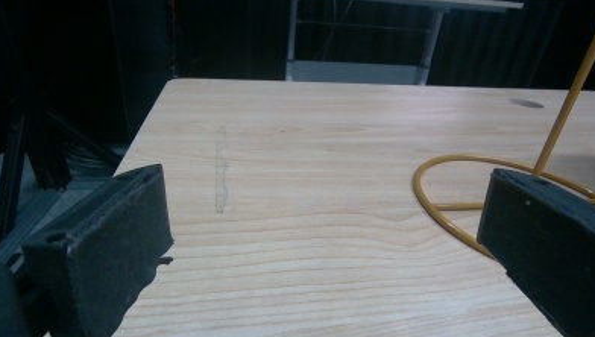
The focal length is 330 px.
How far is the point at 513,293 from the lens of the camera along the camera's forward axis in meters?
0.176

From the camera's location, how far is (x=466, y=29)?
6.804ft

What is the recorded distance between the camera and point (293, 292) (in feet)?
0.542

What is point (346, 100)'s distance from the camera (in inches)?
18.02

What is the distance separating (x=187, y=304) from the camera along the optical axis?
154 millimetres

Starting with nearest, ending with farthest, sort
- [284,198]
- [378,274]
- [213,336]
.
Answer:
[213,336] → [378,274] → [284,198]

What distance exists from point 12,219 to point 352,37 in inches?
67.00

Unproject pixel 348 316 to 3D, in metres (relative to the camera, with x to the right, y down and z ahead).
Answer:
(0.024, 0.070, 0.155)

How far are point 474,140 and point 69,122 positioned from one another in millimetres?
1324

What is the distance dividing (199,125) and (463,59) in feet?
7.452

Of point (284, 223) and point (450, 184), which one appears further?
point (450, 184)

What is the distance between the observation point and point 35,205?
3.648 ft

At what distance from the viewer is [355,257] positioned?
191 mm

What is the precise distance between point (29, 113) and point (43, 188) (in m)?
0.293

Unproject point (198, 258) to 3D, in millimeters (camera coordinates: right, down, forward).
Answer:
(-55, 50, 180)

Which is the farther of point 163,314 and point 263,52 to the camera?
point 263,52

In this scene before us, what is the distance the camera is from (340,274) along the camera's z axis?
178 millimetres

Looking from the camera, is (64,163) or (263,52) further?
(263,52)

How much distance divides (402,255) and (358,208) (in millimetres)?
49

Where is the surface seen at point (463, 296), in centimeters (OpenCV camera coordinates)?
(8.6, 6.7, 17.1)

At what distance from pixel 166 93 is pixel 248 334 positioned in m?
0.360

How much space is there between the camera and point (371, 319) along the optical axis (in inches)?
6.09

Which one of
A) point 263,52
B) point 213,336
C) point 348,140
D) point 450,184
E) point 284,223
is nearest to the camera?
point 213,336
